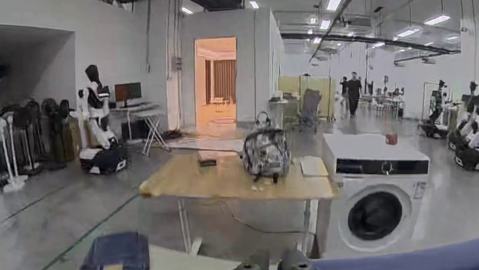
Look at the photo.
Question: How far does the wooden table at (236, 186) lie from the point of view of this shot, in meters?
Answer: 1.211 meters

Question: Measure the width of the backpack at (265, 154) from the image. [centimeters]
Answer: 29.7 centimeters

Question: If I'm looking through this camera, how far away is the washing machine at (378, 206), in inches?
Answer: 54.0 inches

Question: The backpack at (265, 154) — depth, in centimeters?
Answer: 128.1 centimeters

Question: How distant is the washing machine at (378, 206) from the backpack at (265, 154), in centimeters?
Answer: 75.5 centimeters

